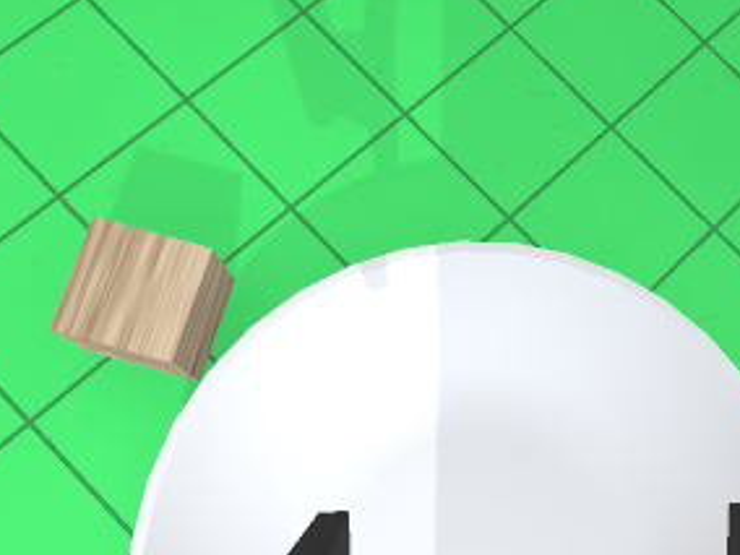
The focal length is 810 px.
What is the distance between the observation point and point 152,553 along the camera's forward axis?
8.02 inches

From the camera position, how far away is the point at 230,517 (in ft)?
0.723

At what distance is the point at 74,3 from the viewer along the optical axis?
287 mm

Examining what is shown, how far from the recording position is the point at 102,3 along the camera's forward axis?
287mm
